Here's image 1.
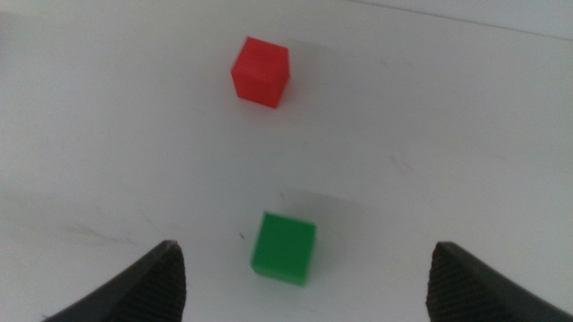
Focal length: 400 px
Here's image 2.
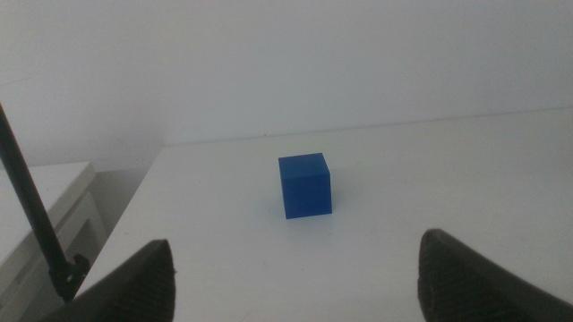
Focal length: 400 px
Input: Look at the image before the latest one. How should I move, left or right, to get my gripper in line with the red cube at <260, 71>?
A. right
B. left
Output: B
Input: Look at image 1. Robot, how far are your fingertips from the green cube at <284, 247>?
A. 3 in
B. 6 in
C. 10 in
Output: C
